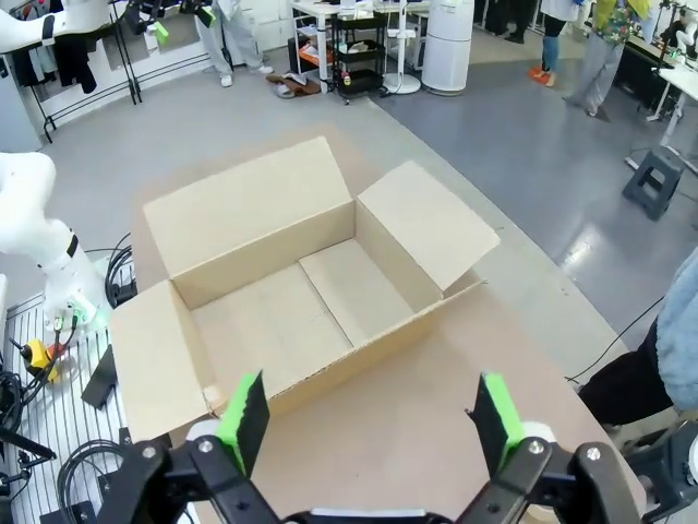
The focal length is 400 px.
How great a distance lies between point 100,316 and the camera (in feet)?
2.650

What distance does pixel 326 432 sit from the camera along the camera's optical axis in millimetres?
527

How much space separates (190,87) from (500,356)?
12.170 feet

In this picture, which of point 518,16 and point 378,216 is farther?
point 518,16

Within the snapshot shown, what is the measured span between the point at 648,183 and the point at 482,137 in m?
1.325

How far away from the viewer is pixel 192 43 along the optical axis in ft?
10.695

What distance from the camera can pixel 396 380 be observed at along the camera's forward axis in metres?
0.577

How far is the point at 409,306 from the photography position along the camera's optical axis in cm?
65.9

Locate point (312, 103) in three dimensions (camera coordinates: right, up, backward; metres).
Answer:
(-0.298, 1.340, -2.887)

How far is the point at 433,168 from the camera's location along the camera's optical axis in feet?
7.646

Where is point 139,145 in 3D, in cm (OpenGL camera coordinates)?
(-163.9, 98.3, -261.3)

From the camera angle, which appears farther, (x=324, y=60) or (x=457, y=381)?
(x=324, y=60)

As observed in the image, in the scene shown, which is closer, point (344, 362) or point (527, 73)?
point (344, 362)

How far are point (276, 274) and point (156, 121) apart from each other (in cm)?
289.1

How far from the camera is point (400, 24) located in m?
2.589

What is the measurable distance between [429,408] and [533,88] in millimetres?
3734

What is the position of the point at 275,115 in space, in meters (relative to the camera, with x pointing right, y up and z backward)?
(-0.567, 1.194, -2.766)

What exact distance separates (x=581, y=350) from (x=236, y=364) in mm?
1587

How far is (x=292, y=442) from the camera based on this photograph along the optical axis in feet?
1.699

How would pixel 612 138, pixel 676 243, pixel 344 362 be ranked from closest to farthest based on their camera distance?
pixel 344 362 → pixel 676 243 → pixel 612 138

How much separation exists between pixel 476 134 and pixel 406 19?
129.3 cm

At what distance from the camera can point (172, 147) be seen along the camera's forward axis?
8.337ft

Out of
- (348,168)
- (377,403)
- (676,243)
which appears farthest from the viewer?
(676,243)
